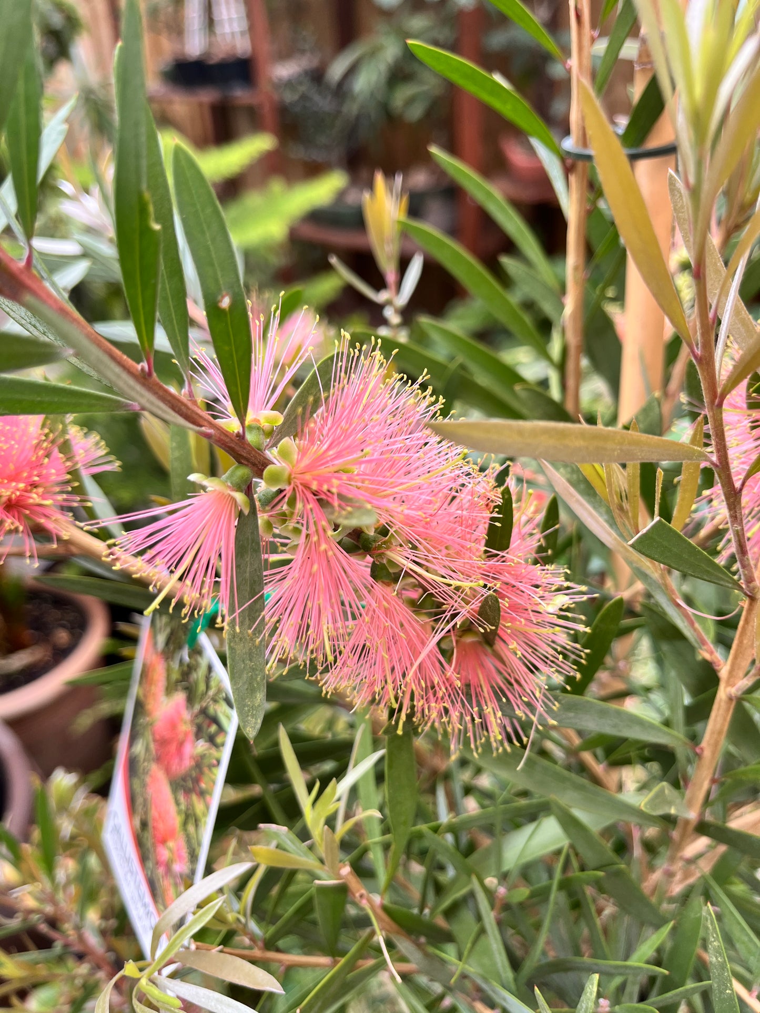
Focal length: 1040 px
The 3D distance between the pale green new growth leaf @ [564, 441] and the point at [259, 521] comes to 7.9 cm.
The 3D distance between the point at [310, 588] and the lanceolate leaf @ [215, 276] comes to 7.9 cm.
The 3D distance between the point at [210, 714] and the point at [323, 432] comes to 9.5 cm.
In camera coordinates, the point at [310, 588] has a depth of 25.8 cm.
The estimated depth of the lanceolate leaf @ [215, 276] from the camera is 24.8 cm.
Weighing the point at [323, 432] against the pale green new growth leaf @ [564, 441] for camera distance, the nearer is the pale green new growth leaf @ [564, 441].
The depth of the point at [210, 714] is 29.4 cm.
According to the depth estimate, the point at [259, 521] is 24.9 cm from the camera.
